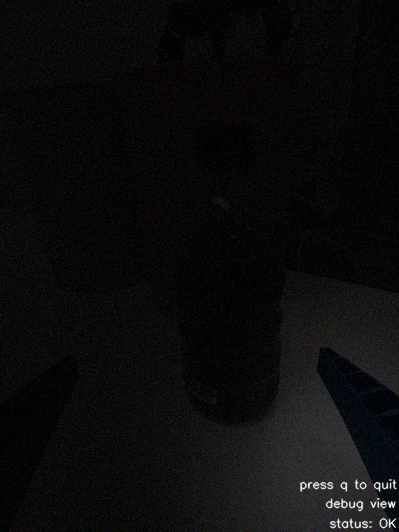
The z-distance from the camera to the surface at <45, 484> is 186mm.
